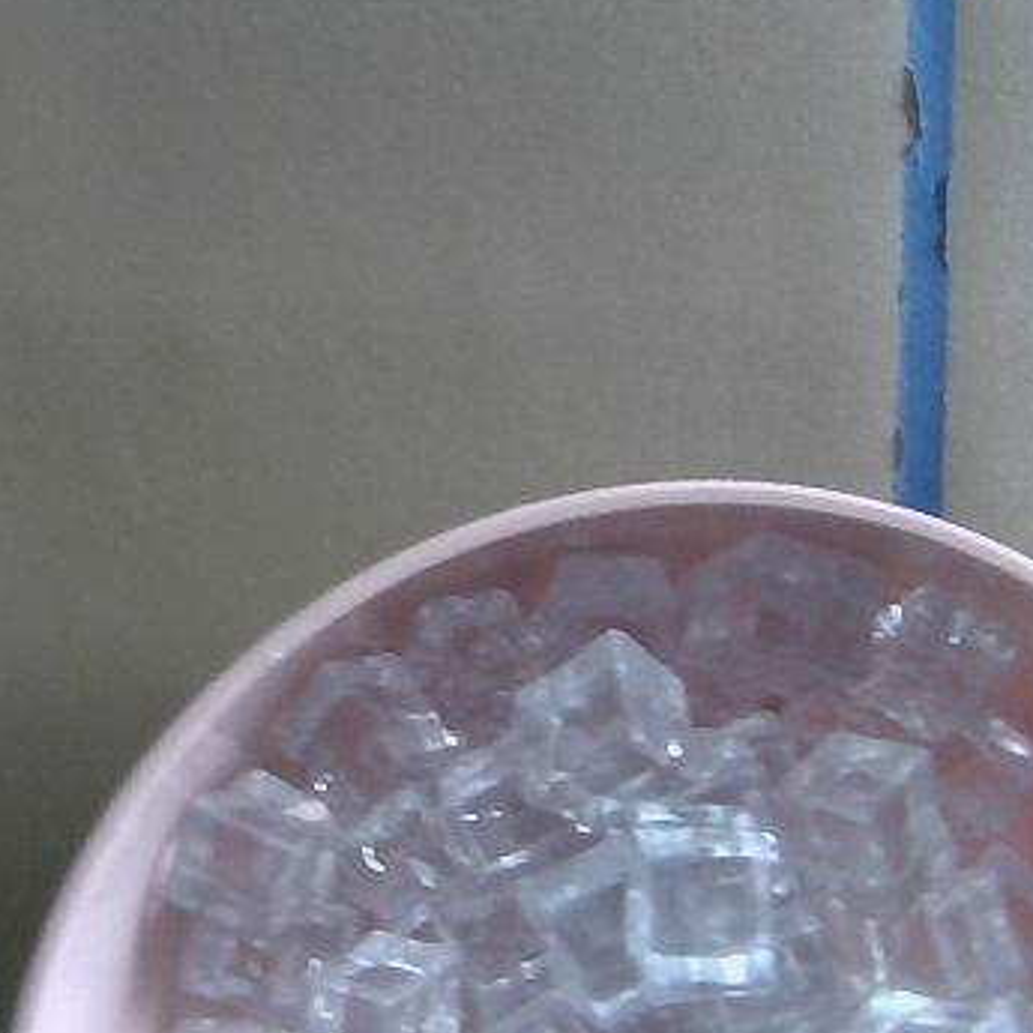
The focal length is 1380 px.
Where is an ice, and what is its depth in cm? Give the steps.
Pixel: (247, 869)
Edge pixels: (181, 829), (330, 874)
Apparent size = √((330 − 181)² + (874 − 829)²) = 156 px
Real size ≈ 2.8 cm
Distance from the camera = focal length × real size / apparent size = 1380 × 2.8 / 156 = 24.8 cm
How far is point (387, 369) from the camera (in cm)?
29.8
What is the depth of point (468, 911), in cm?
24.8
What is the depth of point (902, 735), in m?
0.24
